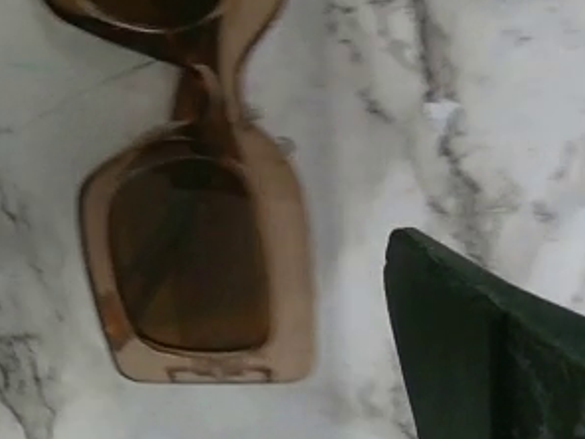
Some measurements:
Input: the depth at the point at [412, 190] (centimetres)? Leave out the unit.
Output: 19.1
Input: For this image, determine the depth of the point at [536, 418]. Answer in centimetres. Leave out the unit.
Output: 9.0
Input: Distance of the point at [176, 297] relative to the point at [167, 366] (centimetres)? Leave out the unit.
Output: 2.0
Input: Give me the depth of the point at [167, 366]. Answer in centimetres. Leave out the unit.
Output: 17.2
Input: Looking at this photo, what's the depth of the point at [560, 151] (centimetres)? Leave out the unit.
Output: 19.8
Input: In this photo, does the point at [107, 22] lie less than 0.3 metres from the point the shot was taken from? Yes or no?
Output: yes
